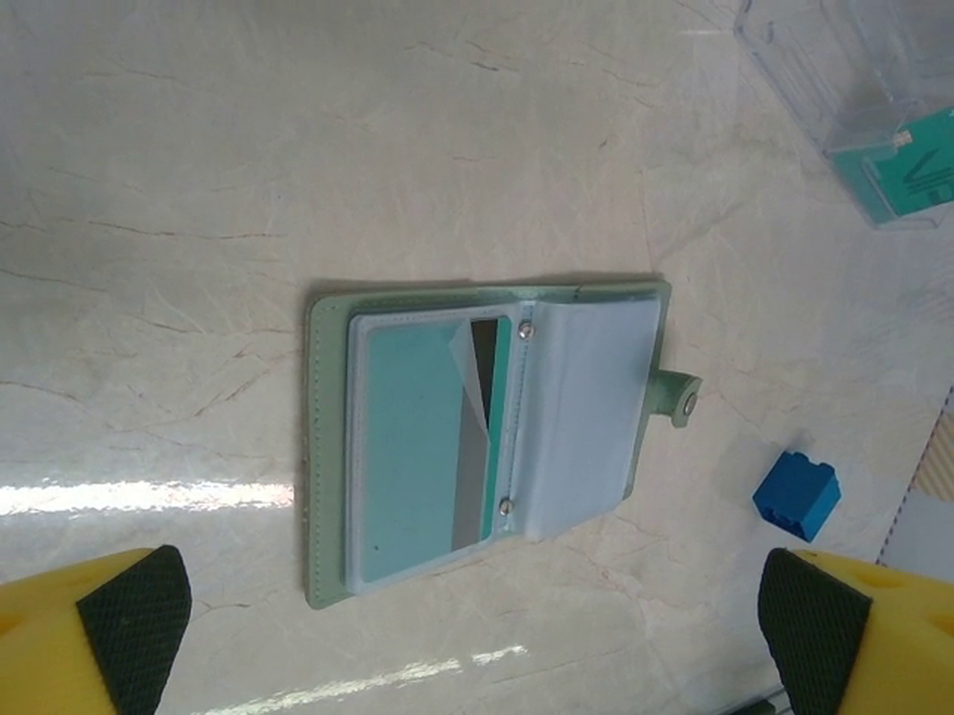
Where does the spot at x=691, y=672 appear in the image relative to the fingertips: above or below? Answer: below
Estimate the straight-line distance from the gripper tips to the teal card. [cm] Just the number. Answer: 9.6
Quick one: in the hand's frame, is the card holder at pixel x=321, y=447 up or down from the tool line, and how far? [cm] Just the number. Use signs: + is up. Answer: -2.7
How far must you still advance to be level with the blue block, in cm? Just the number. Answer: 21.3
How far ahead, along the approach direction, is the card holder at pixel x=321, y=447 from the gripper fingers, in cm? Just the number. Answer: 7.7
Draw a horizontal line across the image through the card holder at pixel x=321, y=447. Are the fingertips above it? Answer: no
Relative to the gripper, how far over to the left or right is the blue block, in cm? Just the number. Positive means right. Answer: +20.1
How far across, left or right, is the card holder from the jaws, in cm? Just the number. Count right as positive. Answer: -4.4
